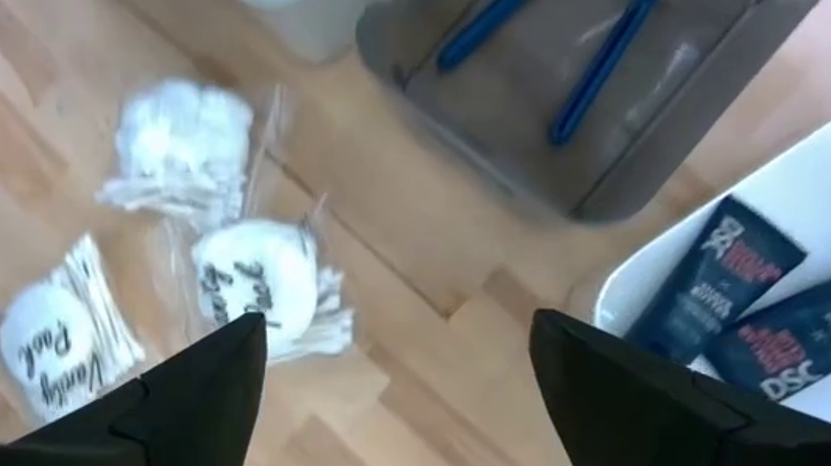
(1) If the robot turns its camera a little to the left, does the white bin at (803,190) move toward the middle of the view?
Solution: No
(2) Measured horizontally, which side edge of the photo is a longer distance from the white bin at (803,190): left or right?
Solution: Left
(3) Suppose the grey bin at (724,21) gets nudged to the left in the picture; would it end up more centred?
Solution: Yes
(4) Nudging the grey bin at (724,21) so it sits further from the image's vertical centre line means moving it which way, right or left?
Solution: Right
